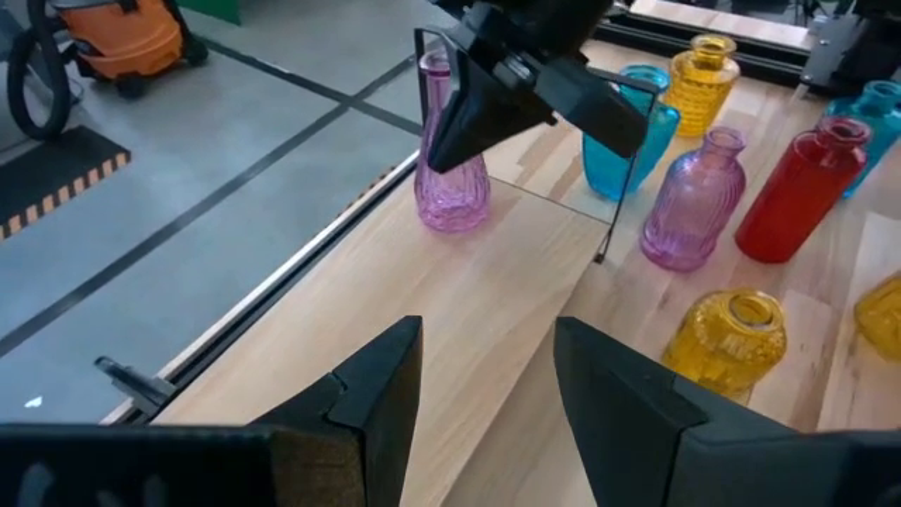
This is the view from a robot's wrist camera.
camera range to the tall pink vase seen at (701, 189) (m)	0.4
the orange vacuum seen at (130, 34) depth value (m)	2.2
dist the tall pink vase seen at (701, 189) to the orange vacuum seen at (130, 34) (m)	2.8
